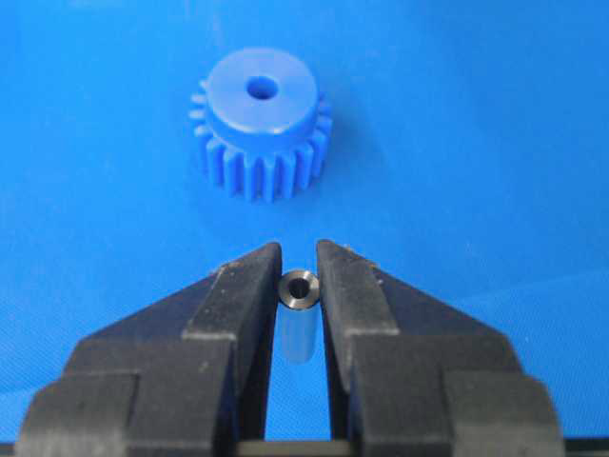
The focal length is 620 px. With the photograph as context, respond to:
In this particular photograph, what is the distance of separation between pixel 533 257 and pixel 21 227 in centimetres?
23.1

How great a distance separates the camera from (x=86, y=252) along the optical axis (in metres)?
0.27

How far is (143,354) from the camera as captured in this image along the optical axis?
0.294 feet

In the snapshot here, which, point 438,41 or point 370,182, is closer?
point 370,182

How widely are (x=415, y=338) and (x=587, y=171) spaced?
0.26 meters

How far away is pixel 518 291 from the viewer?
0.28m

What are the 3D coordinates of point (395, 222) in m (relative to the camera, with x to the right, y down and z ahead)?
(0.044, -0.007, 0.289)

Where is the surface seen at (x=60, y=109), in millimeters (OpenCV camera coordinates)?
(-119, -63, 306)

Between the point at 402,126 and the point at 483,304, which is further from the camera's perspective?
the point at 402,126

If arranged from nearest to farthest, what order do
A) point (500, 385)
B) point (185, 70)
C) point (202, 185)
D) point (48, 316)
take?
point (500, 385) → point (48, 316) → point (202, 185) → point (185, 70)

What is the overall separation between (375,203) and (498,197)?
61 mm

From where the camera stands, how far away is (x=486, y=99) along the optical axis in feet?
1.09

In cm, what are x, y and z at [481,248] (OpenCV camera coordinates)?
(8.4, 0.5, 28.6)

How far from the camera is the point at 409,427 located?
7.8 cm

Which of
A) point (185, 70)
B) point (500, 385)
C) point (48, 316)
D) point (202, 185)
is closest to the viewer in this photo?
point (500, 385)

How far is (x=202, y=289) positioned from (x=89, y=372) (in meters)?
0.04

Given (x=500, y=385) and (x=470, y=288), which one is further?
(x=470, y=288)

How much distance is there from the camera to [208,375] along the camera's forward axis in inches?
3.38

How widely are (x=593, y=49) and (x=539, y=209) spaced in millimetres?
125

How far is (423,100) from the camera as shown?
0.33 metres

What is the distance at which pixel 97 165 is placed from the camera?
29.1 centimetres

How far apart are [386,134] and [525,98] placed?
0.08 metres

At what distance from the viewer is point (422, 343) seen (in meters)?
0.09
